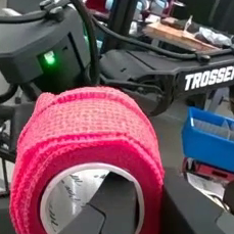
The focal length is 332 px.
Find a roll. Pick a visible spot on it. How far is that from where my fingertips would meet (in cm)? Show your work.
Where the fingertips would meet: pixel (147, 178), depth ≈ 10.9 cm
Roll: pixel (86, 166), depth ≈ 8.5 cm
Forward = object depth - fingertip depth = 8.5 - 10.9 = -2.4 cm
Right of the fingertips ≈ -1.8 cm
Down from the fingertips ≈ -0.7 cm
Total distance = sqrt(forward^2 + right^2 + down^2) = sqrt((-2.4)^2 + (-1.8)^2 + (-0.7)^2) = 3.1 cm
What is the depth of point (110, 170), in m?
0.086
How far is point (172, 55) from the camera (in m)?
0.382
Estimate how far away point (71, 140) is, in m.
0.085
